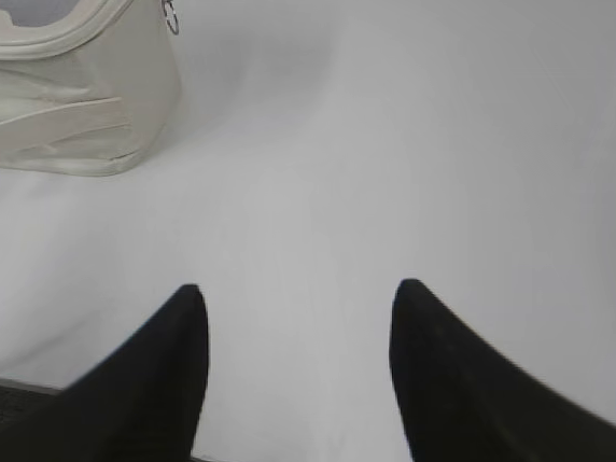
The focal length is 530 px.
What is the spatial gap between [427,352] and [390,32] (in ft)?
1.48

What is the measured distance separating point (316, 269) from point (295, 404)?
0.09m

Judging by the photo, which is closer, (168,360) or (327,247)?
(168,360)

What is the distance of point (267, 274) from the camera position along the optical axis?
354 millimetres

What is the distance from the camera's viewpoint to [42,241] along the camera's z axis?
1.216 ft

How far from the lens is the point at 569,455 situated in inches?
2.40

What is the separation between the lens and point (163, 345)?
91 mm

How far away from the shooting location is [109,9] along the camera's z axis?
0.30 metres

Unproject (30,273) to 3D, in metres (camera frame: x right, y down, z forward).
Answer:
(-0.186, 0.028, 0.357)

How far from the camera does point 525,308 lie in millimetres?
338

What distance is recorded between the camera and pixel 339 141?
41.8cm

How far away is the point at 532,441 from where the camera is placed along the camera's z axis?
6.4cm

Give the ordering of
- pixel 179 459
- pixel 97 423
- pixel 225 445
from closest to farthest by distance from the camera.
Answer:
pixel 97 423 → pixel 179 459 → pixel 225 445

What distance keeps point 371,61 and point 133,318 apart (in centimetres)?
29.6

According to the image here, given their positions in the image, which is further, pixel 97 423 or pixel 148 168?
pixel 148 168

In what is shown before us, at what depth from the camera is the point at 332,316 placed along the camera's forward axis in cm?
33.7

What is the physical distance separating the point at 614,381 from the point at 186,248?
278mm

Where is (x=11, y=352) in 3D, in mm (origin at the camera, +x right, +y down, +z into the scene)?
(-181, 74, 327)

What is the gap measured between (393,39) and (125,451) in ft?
1.56

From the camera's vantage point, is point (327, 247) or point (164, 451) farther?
point (327, 247)

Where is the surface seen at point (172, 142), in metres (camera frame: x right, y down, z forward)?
(-0.108, -0.071, 0.420)

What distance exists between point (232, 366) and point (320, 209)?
127 millimetres

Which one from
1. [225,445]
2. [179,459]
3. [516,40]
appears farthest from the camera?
[516,40]
